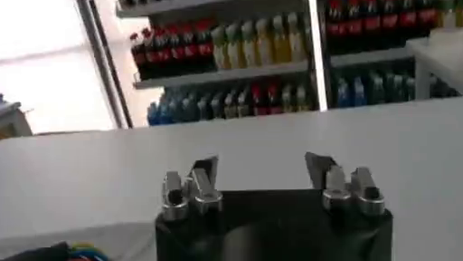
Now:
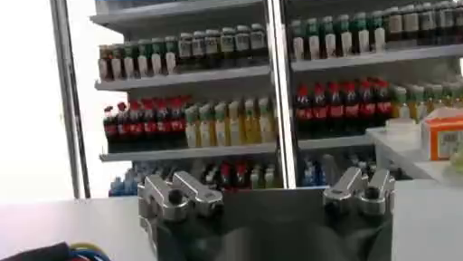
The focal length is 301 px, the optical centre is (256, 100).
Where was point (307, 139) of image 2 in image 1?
[341, 54]
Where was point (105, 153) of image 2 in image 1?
[137, 80]
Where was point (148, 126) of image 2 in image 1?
[176, 52]
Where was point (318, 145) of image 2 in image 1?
[352, 60]
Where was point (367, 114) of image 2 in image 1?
[408, 25]
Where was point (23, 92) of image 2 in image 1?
[48, 25]
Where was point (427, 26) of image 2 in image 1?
out of view
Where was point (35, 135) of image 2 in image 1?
[69, 67]
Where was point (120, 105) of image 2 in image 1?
[145, 32]
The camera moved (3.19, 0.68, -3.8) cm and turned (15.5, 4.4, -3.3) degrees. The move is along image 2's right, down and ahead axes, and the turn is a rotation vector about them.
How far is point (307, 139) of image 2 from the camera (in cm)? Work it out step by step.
In image 1: (341, 54)
Lens distortion: small
Without the rotation = (341, 54) rotated by (-15.5, -4.4, 3.3) degrees = (316, 140)
Disparity in x = 316 − 307 = 9 px, too small to triangulate
Depth ≈ 134.4 cm
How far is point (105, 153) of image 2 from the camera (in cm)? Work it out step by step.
In image 1: (137, 80)
Lens distortion: small
Without the rotation = (137, 80) rotated by (-15.5, -4.4, 3.3) degrees = (106, 155)
Disparity in y = 155 − 153 = 2 px, too small to triangulate
Depth ≈ 148.5 cm
